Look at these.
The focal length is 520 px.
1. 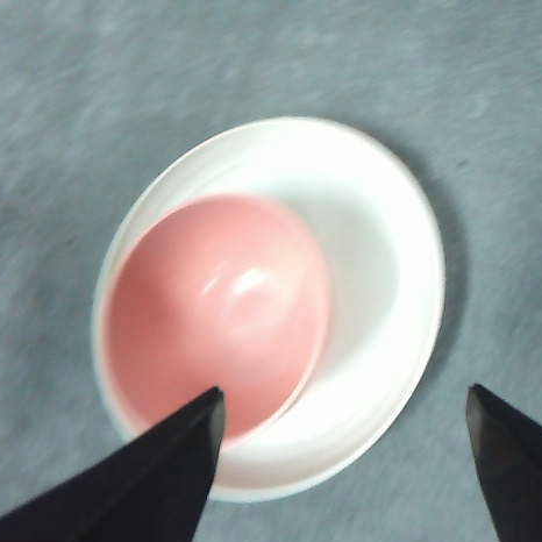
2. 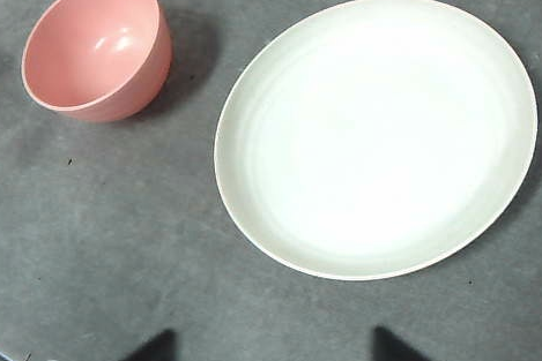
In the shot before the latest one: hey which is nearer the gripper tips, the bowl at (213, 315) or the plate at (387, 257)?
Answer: plate
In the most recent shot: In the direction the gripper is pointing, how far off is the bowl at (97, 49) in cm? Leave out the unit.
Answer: 36.6
